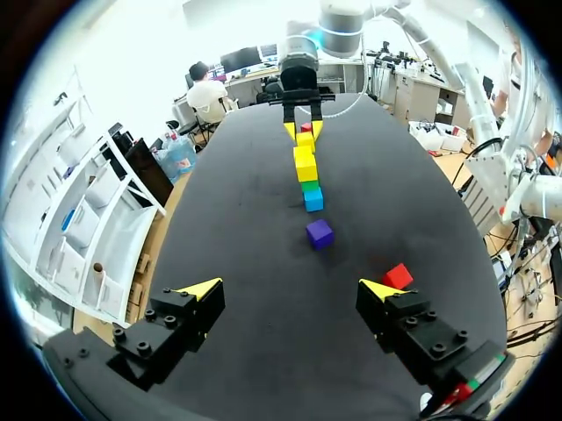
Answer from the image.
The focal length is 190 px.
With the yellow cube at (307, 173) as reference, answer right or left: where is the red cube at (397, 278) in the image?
Right
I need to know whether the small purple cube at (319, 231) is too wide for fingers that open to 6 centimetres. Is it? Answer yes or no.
No
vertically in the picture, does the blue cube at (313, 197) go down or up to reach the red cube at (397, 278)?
Down
